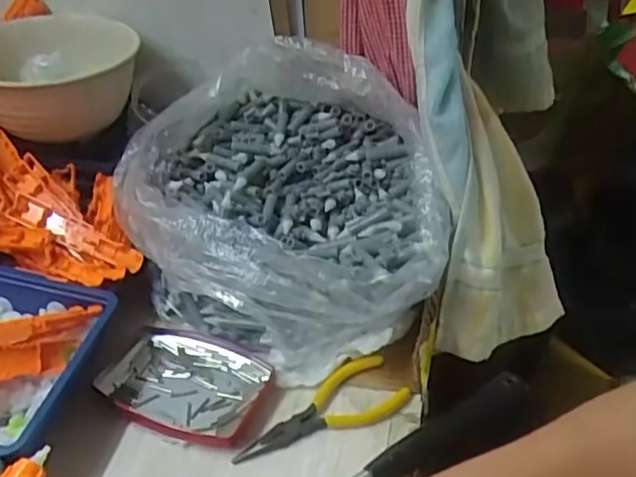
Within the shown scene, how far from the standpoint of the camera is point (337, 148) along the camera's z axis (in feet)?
1.93

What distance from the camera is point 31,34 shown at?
0.66m

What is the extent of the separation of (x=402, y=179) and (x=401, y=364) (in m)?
0.17

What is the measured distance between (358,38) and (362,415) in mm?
370

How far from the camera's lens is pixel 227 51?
626 millimetres

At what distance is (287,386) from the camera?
46.2 cm

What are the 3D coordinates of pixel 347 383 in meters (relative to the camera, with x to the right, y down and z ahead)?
(0.022, 0.107, 0.465)

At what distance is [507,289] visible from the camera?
529 millimetres

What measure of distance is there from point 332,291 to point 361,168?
0.15 meters

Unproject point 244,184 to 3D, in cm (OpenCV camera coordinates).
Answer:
(-6.4, -4.6, 54.6)

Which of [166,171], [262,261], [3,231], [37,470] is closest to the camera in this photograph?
[37,470]

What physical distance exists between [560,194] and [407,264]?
0.47 meters

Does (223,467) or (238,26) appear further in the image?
(238,26)

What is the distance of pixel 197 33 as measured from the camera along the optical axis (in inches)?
24.27

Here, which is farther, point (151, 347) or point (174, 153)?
point (174, 153)

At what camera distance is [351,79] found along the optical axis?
0.55m

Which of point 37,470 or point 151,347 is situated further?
point 151,347

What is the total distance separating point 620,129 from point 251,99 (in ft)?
1.61

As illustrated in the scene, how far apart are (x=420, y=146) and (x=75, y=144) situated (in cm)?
33.5

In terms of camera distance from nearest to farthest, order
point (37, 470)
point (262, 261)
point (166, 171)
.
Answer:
point (37, 470), point (262, 261), point (166, 171)

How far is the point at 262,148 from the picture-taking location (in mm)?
587

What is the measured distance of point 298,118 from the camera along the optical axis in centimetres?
63.0

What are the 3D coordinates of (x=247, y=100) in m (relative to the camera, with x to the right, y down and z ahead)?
(-0.072, -0.141, 0.640)
